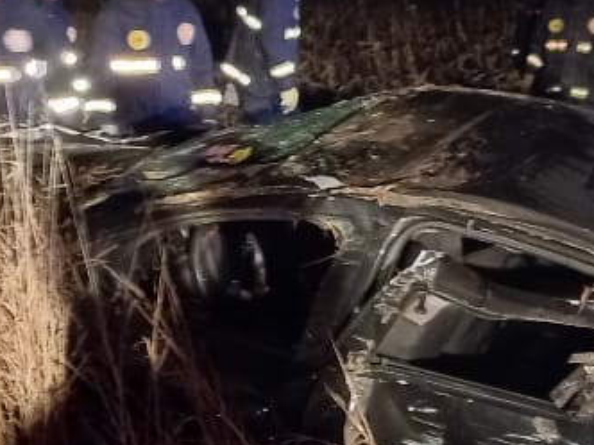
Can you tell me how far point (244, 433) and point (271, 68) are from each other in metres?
3.37

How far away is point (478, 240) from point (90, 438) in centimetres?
107

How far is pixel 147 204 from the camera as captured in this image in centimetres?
325

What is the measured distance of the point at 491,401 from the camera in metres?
2.85

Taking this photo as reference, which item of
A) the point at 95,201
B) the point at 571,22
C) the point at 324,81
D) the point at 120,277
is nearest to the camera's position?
the point at 120,277

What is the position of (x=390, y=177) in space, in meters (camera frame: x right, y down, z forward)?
(0.25, -0.12, 3.11)

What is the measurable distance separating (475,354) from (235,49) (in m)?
3.02

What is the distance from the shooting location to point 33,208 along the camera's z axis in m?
2.63

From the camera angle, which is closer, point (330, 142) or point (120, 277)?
point (120, 277)

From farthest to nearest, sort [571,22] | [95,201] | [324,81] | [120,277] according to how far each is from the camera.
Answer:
[324,81] > [571,22] > [95,201] > [120,277]

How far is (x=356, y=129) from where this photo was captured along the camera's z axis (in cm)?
363

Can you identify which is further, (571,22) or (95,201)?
(571,22)

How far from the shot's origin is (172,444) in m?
2.61

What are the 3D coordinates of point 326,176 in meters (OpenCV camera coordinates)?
(0.08, -0.13, 3.15)

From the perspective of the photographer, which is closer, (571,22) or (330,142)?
(330,142)

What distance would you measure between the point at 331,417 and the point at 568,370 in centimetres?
70

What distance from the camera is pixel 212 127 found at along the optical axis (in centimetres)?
448

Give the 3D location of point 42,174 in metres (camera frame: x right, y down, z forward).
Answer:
(-0.68, -0.13, 3.12)

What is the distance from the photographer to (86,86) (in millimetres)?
5342

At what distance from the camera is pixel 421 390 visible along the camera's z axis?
2.90 m

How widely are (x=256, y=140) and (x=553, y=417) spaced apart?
1398mm

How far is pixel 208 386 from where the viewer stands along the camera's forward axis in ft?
8.76

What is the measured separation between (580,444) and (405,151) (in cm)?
99
